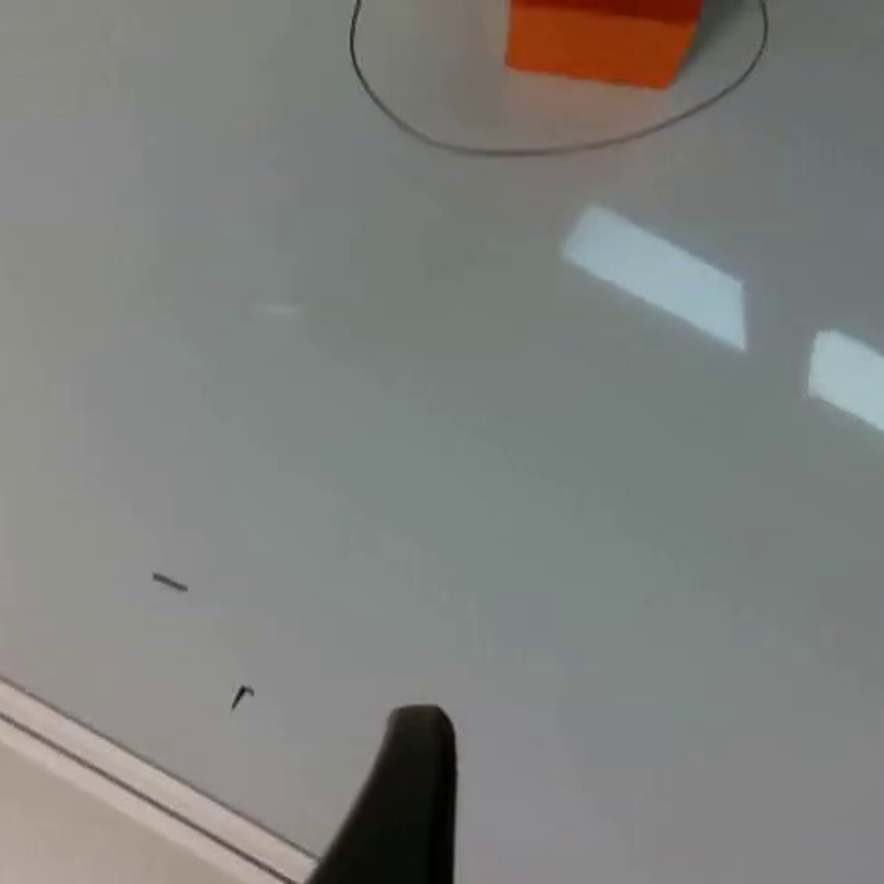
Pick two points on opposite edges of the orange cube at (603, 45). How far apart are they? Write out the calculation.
Real span ≈ 5.5 cm
Edges: (507, 45), (689, 45)
Span in the image = 689 - 507 = 182 px
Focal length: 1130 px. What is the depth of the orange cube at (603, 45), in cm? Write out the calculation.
Depth = focal length * real span / span in the image = 1130 * 5.5 / 182 = 34.1 cm
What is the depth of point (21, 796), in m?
0.369
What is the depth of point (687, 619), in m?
0.349
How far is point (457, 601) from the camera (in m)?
0.355
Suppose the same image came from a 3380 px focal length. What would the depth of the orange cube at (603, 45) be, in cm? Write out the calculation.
Depth = focal length * real span / span in the image = 3380 * 5.5 / 182 = 102.1 cm
